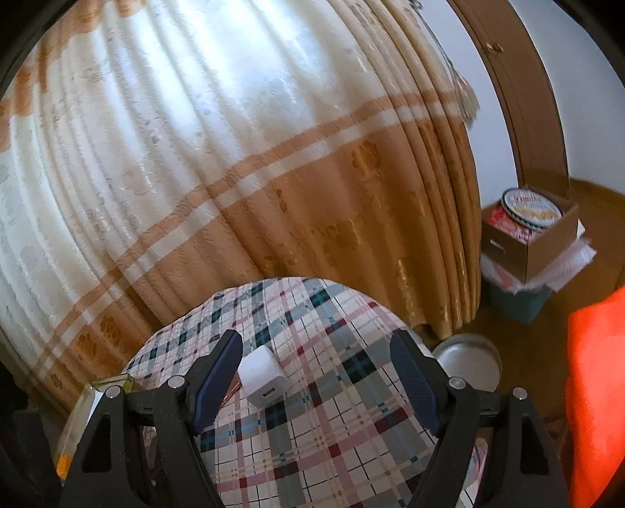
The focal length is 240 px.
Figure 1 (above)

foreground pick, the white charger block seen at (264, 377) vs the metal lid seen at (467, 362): The white charger block.
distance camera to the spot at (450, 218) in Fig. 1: 51.8cm.
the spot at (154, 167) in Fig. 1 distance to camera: 34.6cm.
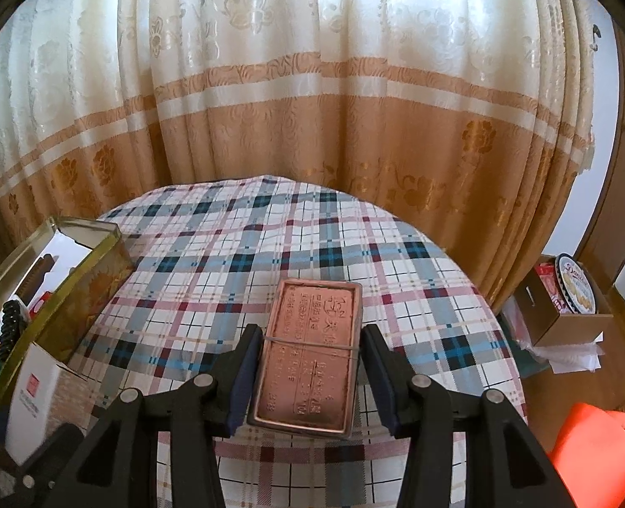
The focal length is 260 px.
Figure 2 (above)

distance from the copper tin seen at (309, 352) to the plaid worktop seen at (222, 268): 15.1cm.
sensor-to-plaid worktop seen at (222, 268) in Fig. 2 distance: 22.7cm.
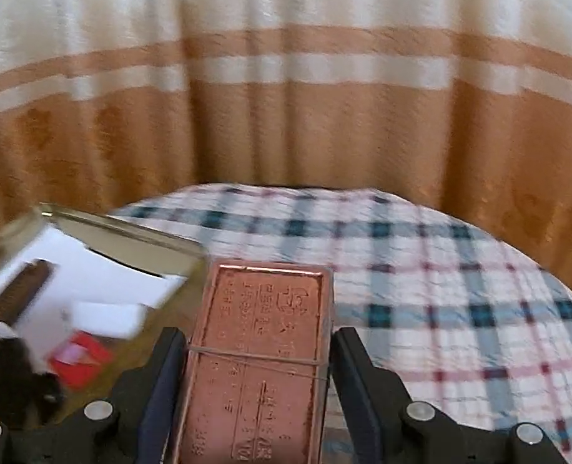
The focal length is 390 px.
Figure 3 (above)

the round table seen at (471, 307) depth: 26.7cm.
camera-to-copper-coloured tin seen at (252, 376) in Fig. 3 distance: 10.2cm.
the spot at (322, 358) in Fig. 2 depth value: 10.1cm.
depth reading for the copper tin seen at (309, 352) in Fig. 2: 10.3cm.
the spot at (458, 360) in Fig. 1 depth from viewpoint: 64.7cm.
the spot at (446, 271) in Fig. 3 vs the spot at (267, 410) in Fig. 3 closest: The spot at (267, 410) in Fig. 3.
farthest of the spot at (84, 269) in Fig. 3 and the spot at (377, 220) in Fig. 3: The spot at (377, 220) in Fig. 3.
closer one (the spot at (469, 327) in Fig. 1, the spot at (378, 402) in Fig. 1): The spot at (378, 402) in Fig. 1.
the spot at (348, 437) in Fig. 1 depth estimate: 12.7cm.
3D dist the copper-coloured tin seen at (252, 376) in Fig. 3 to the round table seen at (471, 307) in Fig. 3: 22.5cm.
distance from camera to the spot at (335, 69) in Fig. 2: 33.7cm.
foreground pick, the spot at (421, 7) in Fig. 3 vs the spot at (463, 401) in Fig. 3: The spot at (463, 401) in Fig. 3.
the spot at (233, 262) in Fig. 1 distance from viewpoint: 42.3cm.
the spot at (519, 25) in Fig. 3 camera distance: 32.6cm.
